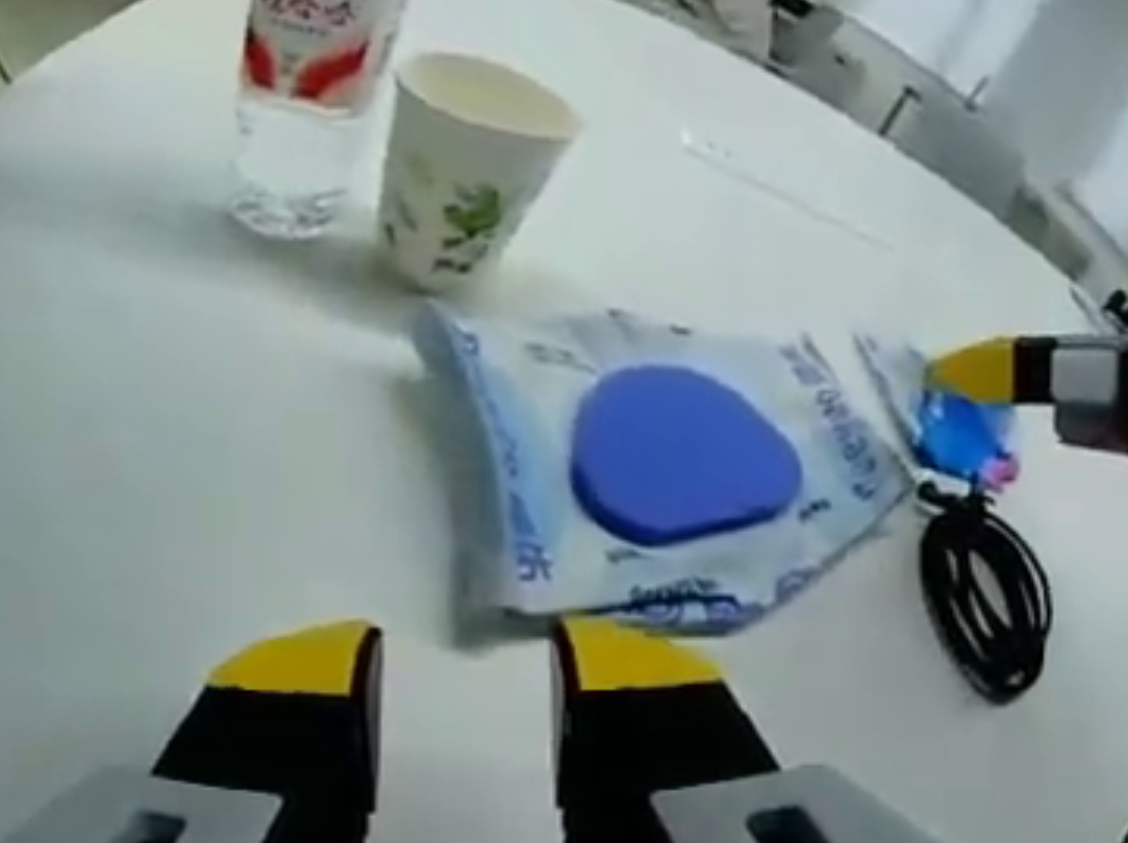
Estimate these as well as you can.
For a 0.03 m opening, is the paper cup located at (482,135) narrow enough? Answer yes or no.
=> No.
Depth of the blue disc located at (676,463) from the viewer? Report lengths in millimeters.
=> Roughly 232 mm.
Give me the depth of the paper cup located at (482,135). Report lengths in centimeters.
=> Roughly 21.5 cm.
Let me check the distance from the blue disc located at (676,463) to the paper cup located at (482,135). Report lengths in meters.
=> Roughly 0.136 m.
